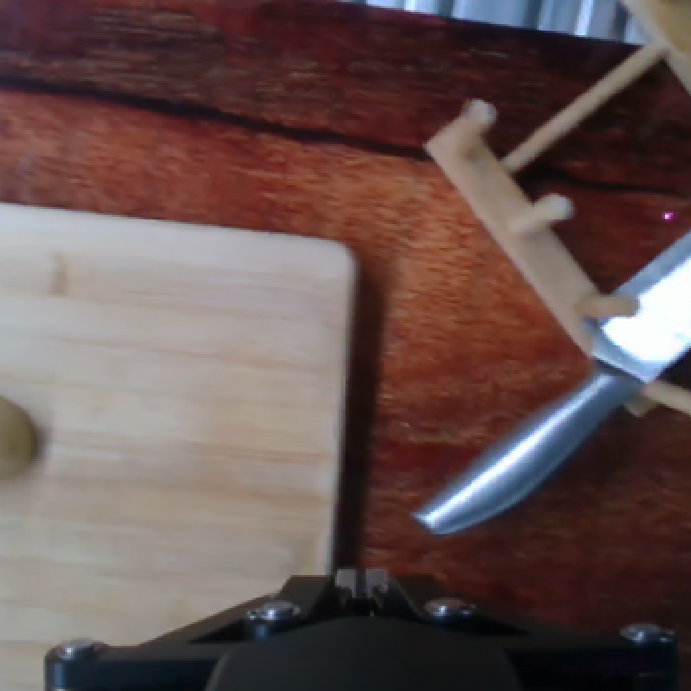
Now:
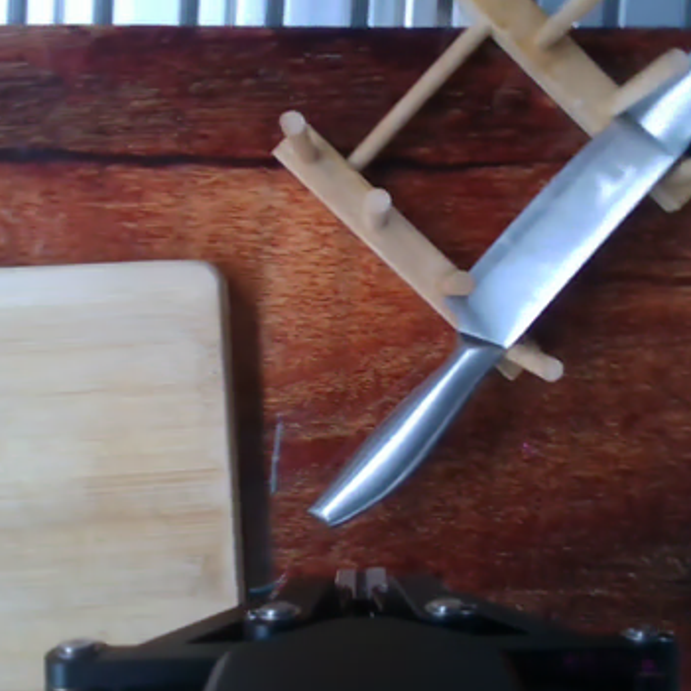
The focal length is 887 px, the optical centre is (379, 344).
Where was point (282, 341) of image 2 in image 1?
[404, 337]
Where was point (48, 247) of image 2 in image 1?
[186, 204]
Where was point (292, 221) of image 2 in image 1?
[433, 216]
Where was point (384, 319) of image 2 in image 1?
[512, 332]
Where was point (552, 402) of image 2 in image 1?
[674, 446]
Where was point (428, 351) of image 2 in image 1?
[550, 371]
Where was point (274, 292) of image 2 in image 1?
[403, 286]
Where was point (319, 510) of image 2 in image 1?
[423, 517]
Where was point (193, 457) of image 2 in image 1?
[299, 440]
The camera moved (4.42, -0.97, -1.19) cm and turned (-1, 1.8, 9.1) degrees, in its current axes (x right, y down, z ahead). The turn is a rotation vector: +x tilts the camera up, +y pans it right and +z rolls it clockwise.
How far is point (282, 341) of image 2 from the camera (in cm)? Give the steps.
Match in image 1: (404, 337)
Lens distortion: small
Corrected for the turn = (404, 337) rotated by (1, -1.8, -9.1) degrees = (374, 320)
Disparity in x = 374 - 282 = 92 px
Pixels from centre = 374 - 379 = -5 px
Depth = (focal length × move right - pixels from centre × move ahead) / disparity = (887 × 4.42 - (-5) × (-1.19)) / 92 = (3920.54 - 5.95) / 92 = 3914.59 / 92 = 42.5 cm
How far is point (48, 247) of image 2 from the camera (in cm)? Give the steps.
Match in image 1: (186, 204)
Lens distortion: small
Corrected for the turn = (186, 204) rotated by (1, -1.8, -9.1) degrees = (135, 222)
Disparity in x = 135 - 48 = 87 px
Pixels from centre = 135 - 379 = -244 px
Depth = (focal length × move right - pixels from centre × move ahead) / disparity = (887 × 4.42 - (-244) × (-1.19)) / 87 = (3920.54 - 290.36) / 87 = 3630.18 / 87 = 41.7 cm
